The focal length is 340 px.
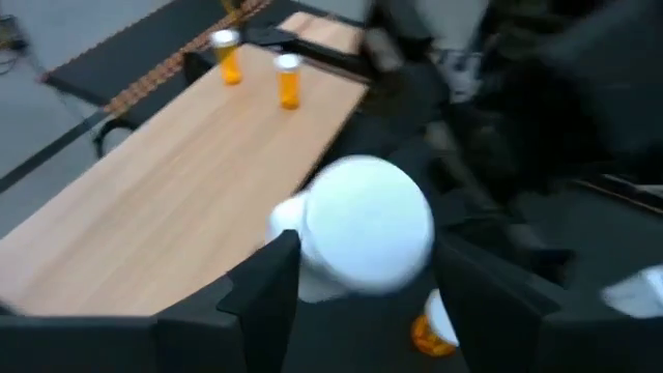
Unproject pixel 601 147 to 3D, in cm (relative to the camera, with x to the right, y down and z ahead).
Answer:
(9.3, -1.5, 11.6)

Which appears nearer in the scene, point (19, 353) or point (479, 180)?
point (19, 353)

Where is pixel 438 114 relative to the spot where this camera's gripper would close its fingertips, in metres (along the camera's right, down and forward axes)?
(0.042, -0.057, 0.058)

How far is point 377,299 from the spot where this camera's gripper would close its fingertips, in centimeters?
23.2

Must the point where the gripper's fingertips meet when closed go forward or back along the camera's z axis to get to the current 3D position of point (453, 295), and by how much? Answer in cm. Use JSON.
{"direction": "back", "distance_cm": 2.0}

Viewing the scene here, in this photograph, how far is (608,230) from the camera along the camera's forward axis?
1.274 ft

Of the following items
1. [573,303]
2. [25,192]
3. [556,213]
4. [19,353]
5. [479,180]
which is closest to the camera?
[19,353]

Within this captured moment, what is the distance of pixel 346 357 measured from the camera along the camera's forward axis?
11.50 inches

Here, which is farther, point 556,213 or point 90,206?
point 556,213

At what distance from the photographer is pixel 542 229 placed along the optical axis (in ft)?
1.250

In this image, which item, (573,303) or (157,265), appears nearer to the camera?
(573,303)

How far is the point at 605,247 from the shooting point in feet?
1.231

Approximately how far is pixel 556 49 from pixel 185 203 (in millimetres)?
298

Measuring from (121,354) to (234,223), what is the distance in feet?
0.913

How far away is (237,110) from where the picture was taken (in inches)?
15.18

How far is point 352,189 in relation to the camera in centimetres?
9.3

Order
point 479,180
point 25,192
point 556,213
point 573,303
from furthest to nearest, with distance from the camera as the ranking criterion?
point 25,192, point 556,213, point 479,180, point 573,303

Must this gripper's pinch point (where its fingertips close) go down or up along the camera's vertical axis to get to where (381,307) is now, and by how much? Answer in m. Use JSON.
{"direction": "down", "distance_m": 0.092}

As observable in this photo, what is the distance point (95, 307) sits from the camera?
0.254 metres

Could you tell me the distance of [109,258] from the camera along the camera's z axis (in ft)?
0.905

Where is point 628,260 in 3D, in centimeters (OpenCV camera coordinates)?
(32.5, 7.8, 36.7)

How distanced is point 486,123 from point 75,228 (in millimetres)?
330

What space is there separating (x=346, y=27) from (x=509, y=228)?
0.470 metres

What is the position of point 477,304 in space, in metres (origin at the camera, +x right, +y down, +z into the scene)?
(0.033, 0.026, 0.078)

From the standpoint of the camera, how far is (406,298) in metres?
0.325

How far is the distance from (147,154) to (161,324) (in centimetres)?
35.1

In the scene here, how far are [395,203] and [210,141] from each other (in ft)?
1.006
